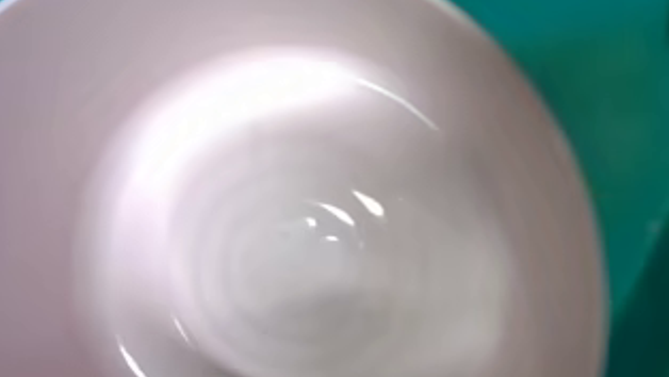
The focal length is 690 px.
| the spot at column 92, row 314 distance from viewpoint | 0.152 meters. |
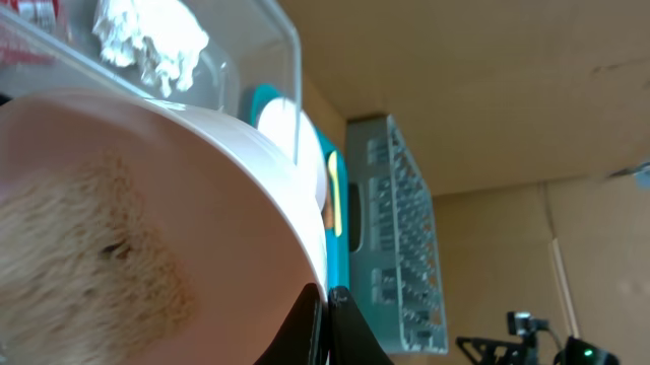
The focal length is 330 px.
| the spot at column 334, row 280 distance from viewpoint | 0.562 meters. |
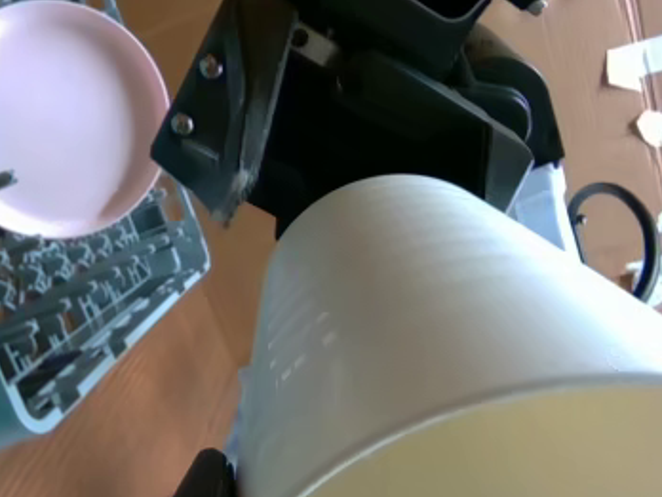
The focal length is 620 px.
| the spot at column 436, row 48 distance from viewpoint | 0.215 meters. |
